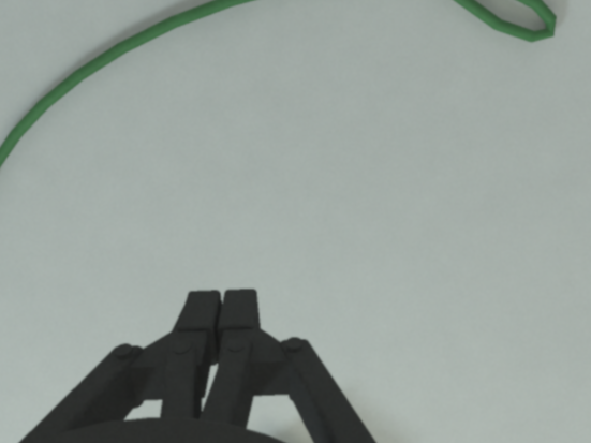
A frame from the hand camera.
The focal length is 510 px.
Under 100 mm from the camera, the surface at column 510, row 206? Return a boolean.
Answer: false
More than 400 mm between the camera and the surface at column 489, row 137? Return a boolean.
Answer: false
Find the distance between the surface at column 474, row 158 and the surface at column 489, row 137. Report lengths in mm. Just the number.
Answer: 11
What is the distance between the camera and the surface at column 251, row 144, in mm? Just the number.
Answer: 222
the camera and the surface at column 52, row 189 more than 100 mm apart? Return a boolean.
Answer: true
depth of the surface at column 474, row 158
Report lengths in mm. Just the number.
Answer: 228
